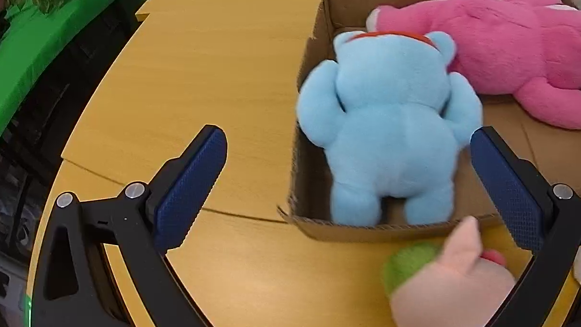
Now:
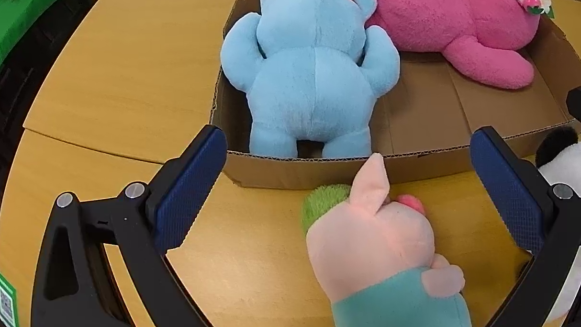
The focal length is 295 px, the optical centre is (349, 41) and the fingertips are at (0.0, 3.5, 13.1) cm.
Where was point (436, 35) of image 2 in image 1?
[511, 79]
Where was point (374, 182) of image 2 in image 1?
[467, 244]
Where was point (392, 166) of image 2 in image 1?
[482, 227]
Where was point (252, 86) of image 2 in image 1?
[334, 143]
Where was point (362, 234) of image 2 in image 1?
[454, 294]
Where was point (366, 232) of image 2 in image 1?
[458, 291]
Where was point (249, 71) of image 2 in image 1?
[330, 127]
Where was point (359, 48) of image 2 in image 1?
[443, 100]
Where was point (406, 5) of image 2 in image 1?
[485, 50]
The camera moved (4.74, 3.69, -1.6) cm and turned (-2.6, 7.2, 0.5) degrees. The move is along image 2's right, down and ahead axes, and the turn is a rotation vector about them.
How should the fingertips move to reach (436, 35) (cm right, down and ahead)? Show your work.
Match in image 1: (511, 79)
Lens distortion: too large to triangulate
Estimated depth ~ 36.2 cm
Right of the camera ~ 11.0 cm
Down from the camera ~ -0.7 cm
From the fingertips = (right, down, depth) - fingertips = (11.0, -0.7, 36.2) - (0.0, 3.5, 13.1) = (11.0, -4.2, 23.1) cm
Between the fingers? no
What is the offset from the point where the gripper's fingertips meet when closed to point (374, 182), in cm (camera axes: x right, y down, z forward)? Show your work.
Match in image 1: (467, 244)
Lens distortion: too large to triangulate
Estimated depth ~ 19.5 cm
Right of the camera ~ 1.8 cm
Down from the camera ~ 10.1 cm
From the fingertips = (right, down, depth) - fingertips = (1.8, 10.1, 19.5) - (0.0, 3.5, 13.1) = (1.8, 6.6, 6.4) cm
Between the fingers? no
